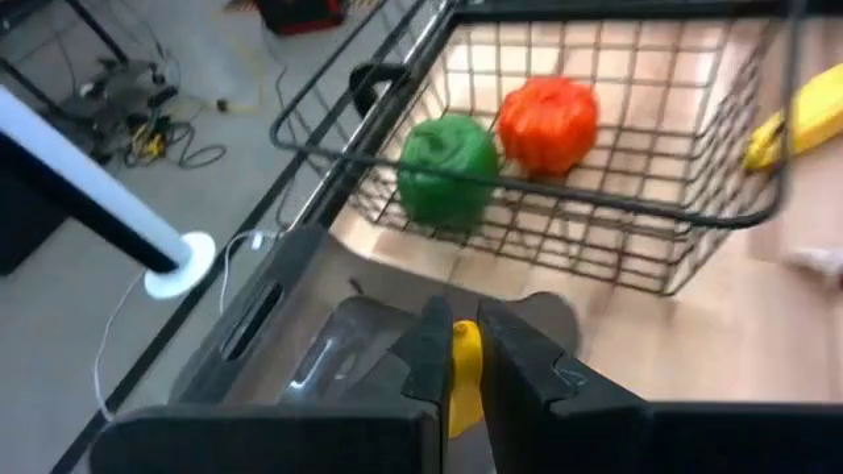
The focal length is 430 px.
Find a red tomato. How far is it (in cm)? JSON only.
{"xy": [548, 111], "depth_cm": 31.8}
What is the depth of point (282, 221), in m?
1.642
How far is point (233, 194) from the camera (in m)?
1.835
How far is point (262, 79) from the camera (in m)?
2.349
